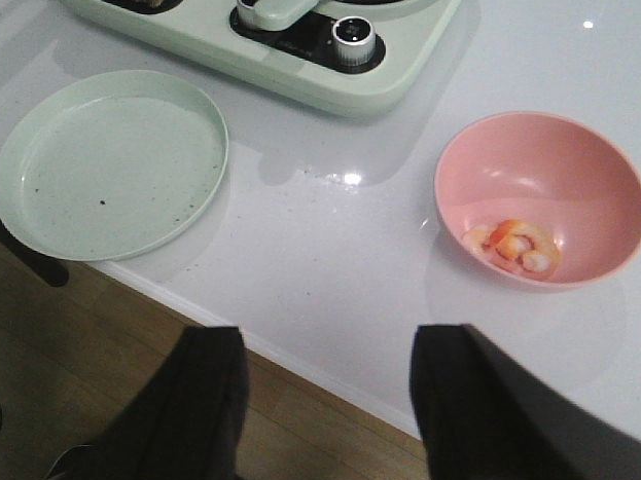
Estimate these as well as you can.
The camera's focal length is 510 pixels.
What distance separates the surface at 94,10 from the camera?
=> About 44.7cm
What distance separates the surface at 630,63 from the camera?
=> About 45.7cm
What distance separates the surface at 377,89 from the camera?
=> About 37.6cm
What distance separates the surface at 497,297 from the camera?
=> About 36.1cm
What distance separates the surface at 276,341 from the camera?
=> About 35.2cm
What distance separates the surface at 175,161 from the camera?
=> About 41.7cm
